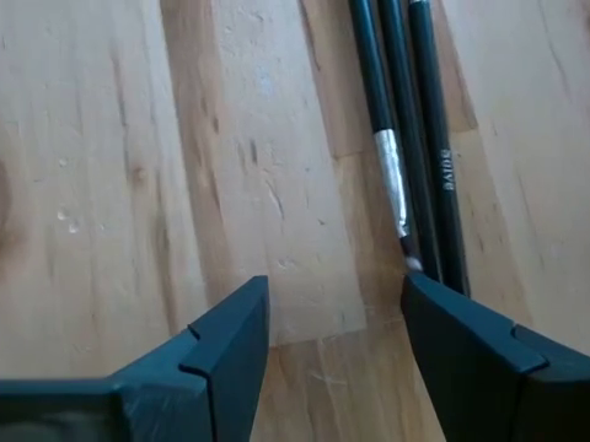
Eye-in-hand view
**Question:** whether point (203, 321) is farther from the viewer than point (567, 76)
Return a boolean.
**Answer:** false

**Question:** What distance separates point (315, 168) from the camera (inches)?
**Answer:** 4.4

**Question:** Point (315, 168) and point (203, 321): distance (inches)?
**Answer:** 2.1

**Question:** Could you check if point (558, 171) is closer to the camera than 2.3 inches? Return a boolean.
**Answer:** false

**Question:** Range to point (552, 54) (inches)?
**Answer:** 4.4

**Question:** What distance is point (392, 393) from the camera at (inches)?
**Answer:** 4.1

